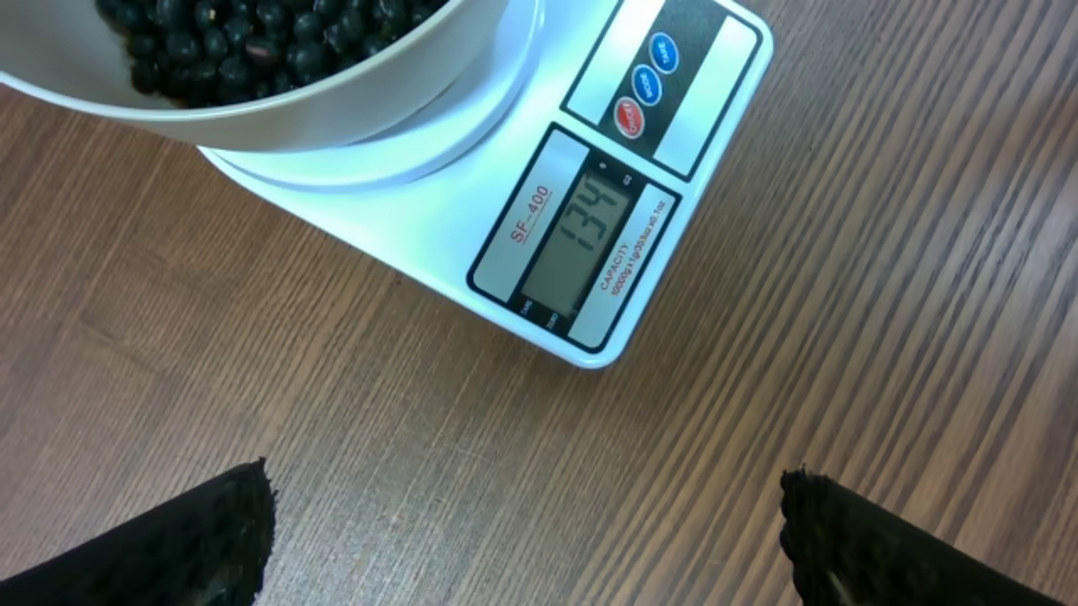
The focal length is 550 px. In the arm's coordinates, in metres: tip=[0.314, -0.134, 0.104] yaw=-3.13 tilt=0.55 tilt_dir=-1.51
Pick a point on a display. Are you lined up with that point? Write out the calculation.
Display: at (585, 228)
Where the gripper would land: (547, 420)
Gap right in the picture ≈ 0.014 m
Gap up in the picture ≈ 0.072 m
Picture right, in the arm's axes = (cos(yaw), sin(yaw)) = (cos(-3.13), sin(-3.13)) = (-1.000, -0.012)
Picture up, in the arm's axes = (-sin(yaw), cos(yaw)) = (0.012, -1.000)
Move = gap right × picture right + gap up × picture up = 0.014 × (-1.000, -0.012) + 0.072 × (0.012, -1.000) = (-0.013, -0.072) m
Target = tip + move = (0.314, -0.134) + (-0.013, -0.072) = (0.301, -0.206) m
Length of the move = √((-0.013)² + (-0.072)²) = 0.073 m
Lined up (within 0.02 m)? 0.073 ≥ 0.02, so no
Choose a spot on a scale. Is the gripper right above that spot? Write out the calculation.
Scale: at (522, 196)
Where the gripper would land: (547, 420)
Gap right in the picture ≈ -0.009 m
Gap up in the picture ≈ 0.082 m
Picture right, in the arm's axes = (cos(yaw), sin(yaw)) = (cos(-3.13), sin(-3.13)) = (-1.000, -0.012)
Picture up, in the arm's axes = (-sin(yaw), cos(yaw)) = (0.012, -1.000)
Move = gap right × picture right + gap up × picture up = -0.009 × (-1.000, -0.012) + 0.082 × (0.012, -1.000) = (0.010, -0.082) m
Target = tip + move = (0.314, -0.134) + (0.010, -0.082) = (0.324, -0.216) m
Length of the move = √(0.010² + (-0.082)²) = 0.083 m
Lined up (within 0.02 m)? 0.083 ≥ 0.02, so no
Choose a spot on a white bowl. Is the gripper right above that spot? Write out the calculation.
White bowl: at (64, 61)
Where the gripper would land: (547, 420)
Gap right in the picture ≈ -0.131 m
Gap up in the picture ≈ 0.104 m
Picture right, in the arm's axes = (cos(yaw), sin(yaw)) = (cos(-3.13), sin(-3.13)) = (-1.000, -0.012)
Picture up, in the arm's axes = (-sin(yaw), cos(yaw)) = (0.012, -1.000)
Move = gap right × picture right + gap up × picture up = -0.131 × (-1.000, -0.012) + 0.104 × (0.012, -1.000) = (0.132, -0.102) m
Target = tip + move = (0.314, -0.134) + (0.132, -0.102) = (0.446, -0.236) m
Length of the move = √(0.132² + (-0.102)²) = 0.167 m
Lined up (within 0.02 m)? 0.167 ≥ 0.02, so no
